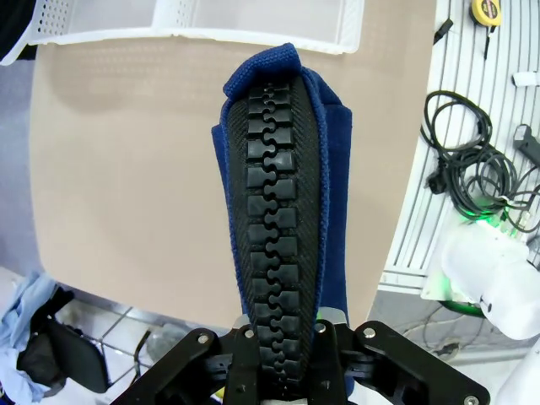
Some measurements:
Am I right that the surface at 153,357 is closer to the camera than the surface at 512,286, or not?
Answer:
no
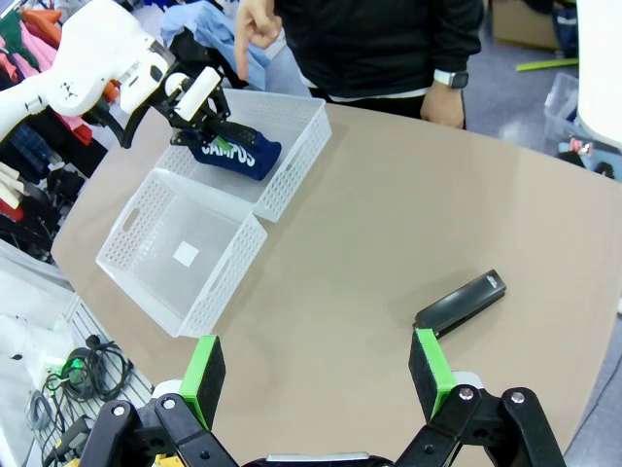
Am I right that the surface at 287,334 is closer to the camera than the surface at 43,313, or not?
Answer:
yes
